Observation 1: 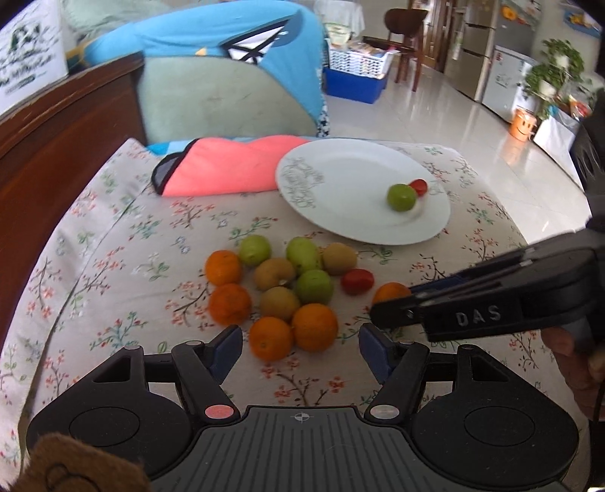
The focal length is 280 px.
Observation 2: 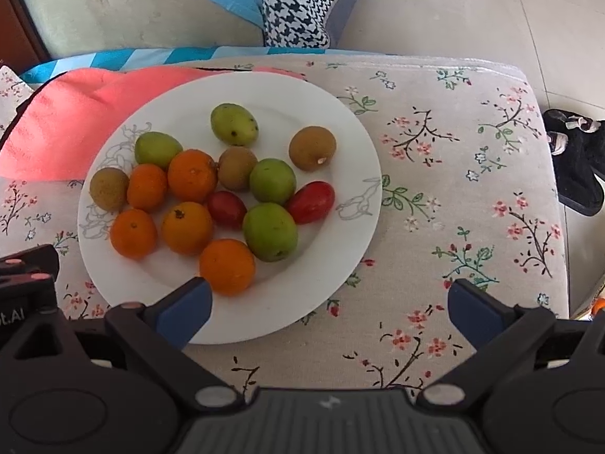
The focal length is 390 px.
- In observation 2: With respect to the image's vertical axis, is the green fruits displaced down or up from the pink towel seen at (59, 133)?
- Down
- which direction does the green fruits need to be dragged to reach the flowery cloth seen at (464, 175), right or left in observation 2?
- Right
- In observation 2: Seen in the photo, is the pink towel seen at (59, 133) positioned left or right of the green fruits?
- Left
